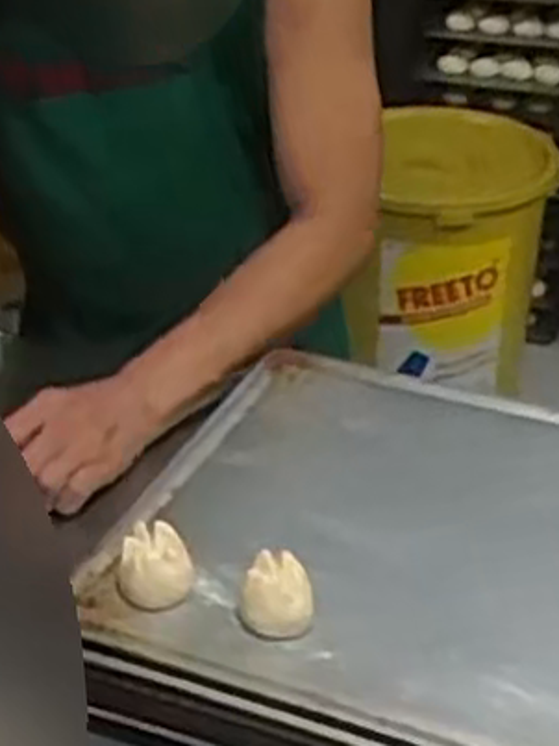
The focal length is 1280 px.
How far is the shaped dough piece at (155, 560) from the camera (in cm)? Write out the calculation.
Edges: (155, 519), (155, 612)
True span ~ 5.2 cm
Apparent span = 612 - 519 = 93 px
Depth = focal length * true span / apparent span = 1280 * 5.2 / 93 = 71.6 cm
